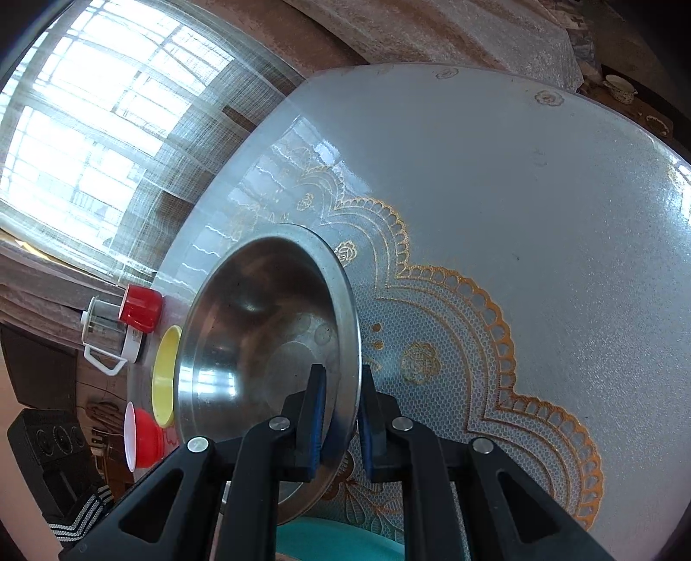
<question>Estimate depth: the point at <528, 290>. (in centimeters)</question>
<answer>10.3 centimeters.</answer>
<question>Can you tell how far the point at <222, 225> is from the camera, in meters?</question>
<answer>0.368 meters.</answer>
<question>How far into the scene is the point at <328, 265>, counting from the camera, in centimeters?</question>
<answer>11.2 centimeters.</answer>
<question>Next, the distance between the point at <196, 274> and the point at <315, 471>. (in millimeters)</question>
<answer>384 millimeters.</answer>
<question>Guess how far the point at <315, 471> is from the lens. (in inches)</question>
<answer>2.6 inches.</answer>
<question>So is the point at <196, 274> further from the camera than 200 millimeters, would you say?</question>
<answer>Yes.</answer>
